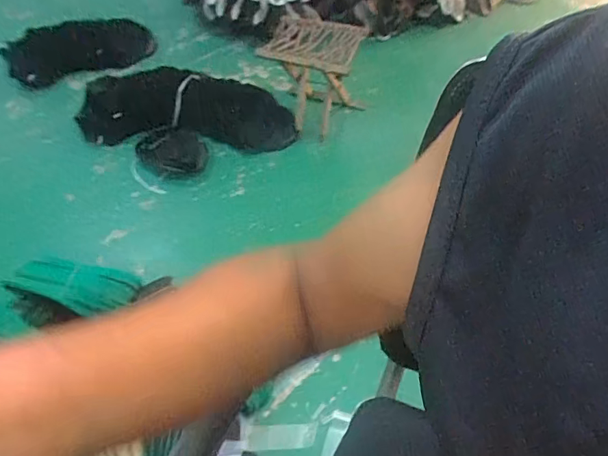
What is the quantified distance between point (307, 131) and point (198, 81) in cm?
37.7

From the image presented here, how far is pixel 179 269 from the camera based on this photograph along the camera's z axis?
1.298m

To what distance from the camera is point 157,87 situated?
1.443 meters

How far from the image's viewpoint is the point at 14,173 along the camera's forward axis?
1401 mm

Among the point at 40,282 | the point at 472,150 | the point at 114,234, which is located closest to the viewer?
the point at 472,150

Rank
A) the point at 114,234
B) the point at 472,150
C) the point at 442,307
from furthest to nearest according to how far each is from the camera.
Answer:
the point at 114,234
the point at 442,307
the point at 472,150

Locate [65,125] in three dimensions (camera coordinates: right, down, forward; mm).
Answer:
(-713, -308, 1526)

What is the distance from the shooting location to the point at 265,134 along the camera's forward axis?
5.128 feet

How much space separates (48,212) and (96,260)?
0.175m

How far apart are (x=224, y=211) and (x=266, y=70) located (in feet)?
1.869

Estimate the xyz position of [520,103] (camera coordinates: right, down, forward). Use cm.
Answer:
(8.9, -5.1, 19.0)

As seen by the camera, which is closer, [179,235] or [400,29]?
[179,235]

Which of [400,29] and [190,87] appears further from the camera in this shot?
[400,29]

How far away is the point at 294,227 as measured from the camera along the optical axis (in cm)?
137.7

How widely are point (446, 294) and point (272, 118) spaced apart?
139.6cm

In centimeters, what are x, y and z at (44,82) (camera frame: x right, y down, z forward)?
(-86.8, -49.0, 171.4)

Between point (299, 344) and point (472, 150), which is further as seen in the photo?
point (299, 344)

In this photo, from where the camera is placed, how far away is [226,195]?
1402mm

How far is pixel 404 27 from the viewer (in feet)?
6.229

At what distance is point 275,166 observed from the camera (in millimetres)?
1441

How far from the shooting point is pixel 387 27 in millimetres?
1876

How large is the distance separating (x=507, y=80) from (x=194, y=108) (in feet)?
4.510

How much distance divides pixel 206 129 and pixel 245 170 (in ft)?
0.641
